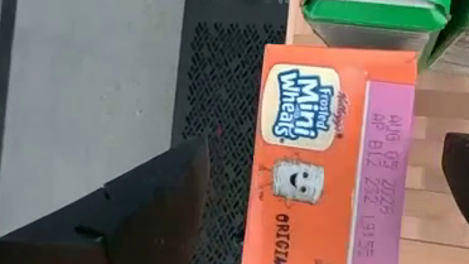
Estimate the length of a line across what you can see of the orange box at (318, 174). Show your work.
Physical size ≈ 4.1 cm
Endpoints: (252, 168), (405, 183)
Size in pixels = √((405 − 252)² + (183 − 168)²) = 154 px
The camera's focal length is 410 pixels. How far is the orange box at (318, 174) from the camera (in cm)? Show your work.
Depth = focal length × physical size / size in pixels = 410 × 4.1 / 154 = 10.9 cm
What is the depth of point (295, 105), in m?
0.111
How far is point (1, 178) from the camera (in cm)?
148.7
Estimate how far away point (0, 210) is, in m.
1.477
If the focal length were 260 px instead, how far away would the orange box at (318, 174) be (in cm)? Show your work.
Depth = focal length × physical size / size in pixels = 260 × 4.1 / 154 = 6.9 cm
